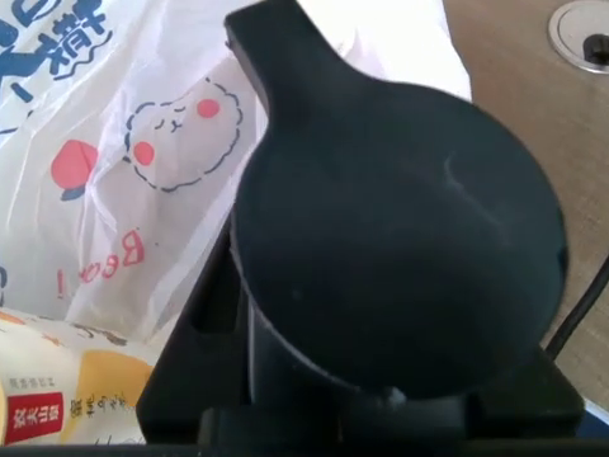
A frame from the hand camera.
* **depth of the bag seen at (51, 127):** 18.2 cm
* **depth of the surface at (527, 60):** 25.4 cm
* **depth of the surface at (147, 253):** 19.6 cm
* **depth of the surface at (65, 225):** 18.5 cm
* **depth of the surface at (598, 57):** 25.4 cm
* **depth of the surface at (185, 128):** 21.3 cm
